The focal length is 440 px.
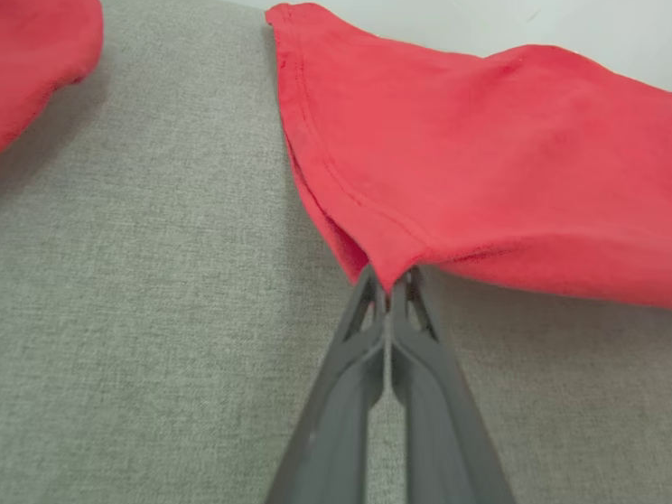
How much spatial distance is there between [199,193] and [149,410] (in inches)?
3.72

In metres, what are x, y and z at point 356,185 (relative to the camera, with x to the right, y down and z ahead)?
(0.009, -0.030, 0.200)

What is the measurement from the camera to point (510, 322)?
0.200 m

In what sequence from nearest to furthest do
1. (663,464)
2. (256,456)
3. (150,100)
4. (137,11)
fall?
(256,456), (663,464), (150,100), (137,11)

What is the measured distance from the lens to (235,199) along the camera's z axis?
20.8 centimetres

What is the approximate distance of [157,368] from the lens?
16.2 centimetres

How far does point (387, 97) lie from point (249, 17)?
0.148 meters

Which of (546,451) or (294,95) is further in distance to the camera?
(294,95)

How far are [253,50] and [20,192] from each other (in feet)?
0.556

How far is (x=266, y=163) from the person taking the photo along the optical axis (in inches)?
8.90

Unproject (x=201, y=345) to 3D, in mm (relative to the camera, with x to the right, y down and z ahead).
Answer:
(-48, 34, 168)

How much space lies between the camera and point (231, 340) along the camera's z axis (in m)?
0.171

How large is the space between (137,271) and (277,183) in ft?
0.245

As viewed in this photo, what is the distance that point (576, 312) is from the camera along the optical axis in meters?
0.212

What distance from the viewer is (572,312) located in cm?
21.1

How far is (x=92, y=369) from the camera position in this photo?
0.158m

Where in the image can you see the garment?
(527, 161)

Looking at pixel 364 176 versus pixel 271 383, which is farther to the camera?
pixel 364 176
